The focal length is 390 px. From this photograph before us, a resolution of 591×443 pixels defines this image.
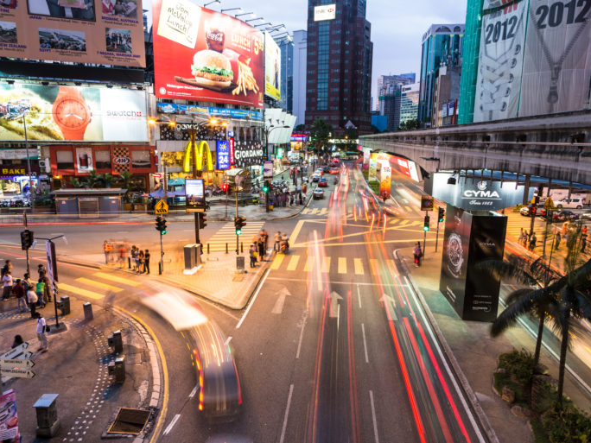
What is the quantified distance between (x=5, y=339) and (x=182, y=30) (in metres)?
50.8

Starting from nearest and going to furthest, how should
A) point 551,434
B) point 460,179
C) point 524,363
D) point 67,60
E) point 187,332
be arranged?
point 551,434 → point 524,363 → point 187,332 → point 460,179 → point 67,60

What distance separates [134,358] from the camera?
49.1ft

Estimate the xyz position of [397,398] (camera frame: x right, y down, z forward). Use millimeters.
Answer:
(3367, 5820, 12612)

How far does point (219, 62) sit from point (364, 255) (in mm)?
45395

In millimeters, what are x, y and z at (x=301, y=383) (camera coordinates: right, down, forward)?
(199, 5650, 13412)

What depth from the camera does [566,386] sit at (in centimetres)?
1299

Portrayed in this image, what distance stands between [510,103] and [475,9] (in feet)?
63.4

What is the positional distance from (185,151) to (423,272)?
43.5m

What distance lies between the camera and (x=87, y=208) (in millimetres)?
43461

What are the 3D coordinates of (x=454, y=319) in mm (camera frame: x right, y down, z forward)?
(7585, 4644, 18208)

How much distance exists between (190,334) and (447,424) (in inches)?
422

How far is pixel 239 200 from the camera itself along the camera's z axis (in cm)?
5315

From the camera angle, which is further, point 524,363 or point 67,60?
point 67,60

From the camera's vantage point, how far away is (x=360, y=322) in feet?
59.6

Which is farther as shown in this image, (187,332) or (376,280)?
(376,280)

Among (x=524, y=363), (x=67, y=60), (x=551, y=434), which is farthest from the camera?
(x=67, y=60)

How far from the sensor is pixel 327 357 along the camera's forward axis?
49.3ft

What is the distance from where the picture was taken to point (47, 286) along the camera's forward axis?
21027 millimetres

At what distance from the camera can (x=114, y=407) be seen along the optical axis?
12.1 metres

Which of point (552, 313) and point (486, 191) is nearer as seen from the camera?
point (552, 313)

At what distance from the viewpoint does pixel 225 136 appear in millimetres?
63158

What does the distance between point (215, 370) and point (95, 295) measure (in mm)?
10915
